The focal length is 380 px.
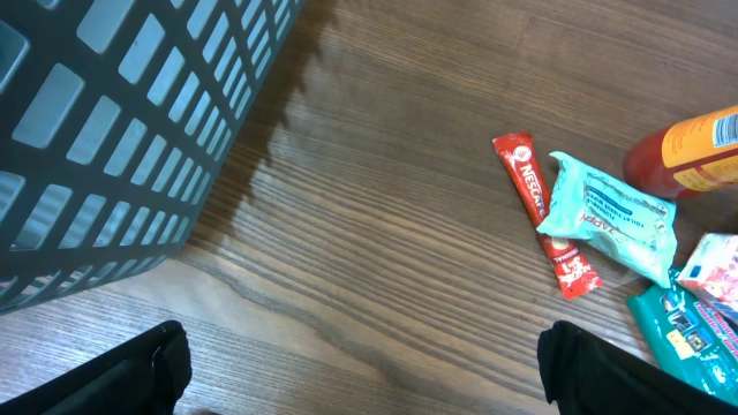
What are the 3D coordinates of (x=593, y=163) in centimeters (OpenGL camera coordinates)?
(20.6, 4.2, -34.5)

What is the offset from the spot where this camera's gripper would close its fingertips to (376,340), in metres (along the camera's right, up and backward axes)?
(0.005, -0.076, -0.216)

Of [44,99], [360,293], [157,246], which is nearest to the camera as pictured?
[44,99]

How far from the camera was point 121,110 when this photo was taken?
158 millimetres

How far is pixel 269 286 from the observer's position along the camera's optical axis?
31.3 centimetres

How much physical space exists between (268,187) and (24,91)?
213 millimetres

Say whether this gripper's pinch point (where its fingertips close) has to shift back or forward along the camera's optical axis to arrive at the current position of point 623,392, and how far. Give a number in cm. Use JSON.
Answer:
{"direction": "back", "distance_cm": 2.6}

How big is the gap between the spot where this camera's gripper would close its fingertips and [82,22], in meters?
0.14

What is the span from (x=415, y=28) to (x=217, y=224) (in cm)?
25.7

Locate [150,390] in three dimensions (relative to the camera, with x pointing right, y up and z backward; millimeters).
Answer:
(-48, -40, -81)

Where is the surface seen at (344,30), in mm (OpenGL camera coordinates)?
(-25, 168, -352)

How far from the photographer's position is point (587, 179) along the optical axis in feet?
1.02

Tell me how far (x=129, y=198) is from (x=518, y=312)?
29.8 cm

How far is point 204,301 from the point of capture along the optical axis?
0.31 meters

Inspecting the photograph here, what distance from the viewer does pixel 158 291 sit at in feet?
1.01

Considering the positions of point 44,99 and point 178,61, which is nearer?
point 44,99

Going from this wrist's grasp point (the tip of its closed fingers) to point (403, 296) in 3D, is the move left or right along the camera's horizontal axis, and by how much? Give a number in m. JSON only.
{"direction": "right", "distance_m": 0.028}

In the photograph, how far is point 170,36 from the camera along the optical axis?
0.548 ft

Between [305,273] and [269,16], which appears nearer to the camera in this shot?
[269,16]

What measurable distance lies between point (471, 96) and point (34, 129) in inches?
12.41

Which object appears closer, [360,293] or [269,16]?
[269,16]

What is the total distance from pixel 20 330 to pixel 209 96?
9.99 inches

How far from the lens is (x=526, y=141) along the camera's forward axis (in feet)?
1.09

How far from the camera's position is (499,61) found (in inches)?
14.01

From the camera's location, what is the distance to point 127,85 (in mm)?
154

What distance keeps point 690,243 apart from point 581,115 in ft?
0.50

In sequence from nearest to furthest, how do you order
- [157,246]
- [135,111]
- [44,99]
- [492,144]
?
[44,99] → [135,111] → [157,246] → [492,144]
